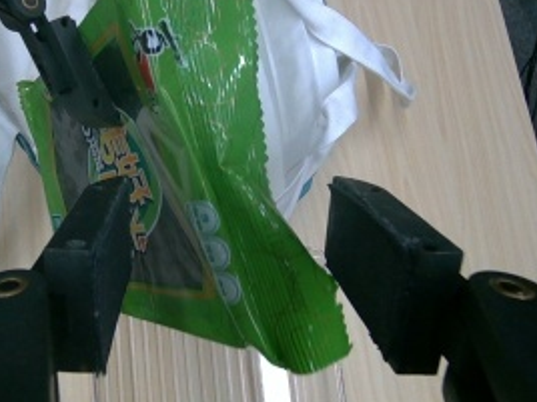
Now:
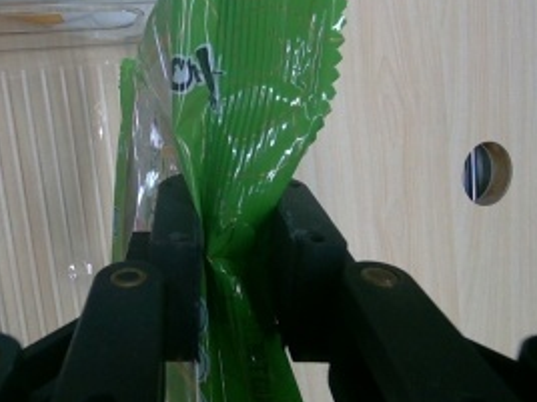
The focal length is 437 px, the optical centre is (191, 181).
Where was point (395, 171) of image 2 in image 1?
hidden
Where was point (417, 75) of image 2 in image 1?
hidden
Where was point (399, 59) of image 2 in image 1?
hidden
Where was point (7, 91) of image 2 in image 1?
hidden
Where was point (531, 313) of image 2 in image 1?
out of view
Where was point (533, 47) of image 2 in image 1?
out of view
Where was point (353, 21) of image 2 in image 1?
hidden
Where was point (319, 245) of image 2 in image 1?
on the gripper
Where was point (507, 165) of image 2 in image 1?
out of view
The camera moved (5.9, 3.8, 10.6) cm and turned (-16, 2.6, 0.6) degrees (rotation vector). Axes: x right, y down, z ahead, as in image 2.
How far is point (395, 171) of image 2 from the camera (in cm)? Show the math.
Match in image 1: hidden, so can't triangulate
Estimated depth: about 31.1 cm
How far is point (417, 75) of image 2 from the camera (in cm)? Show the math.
Match in image 1: hidden, so can't triangulate
Estimated depth: about 30.9 cm
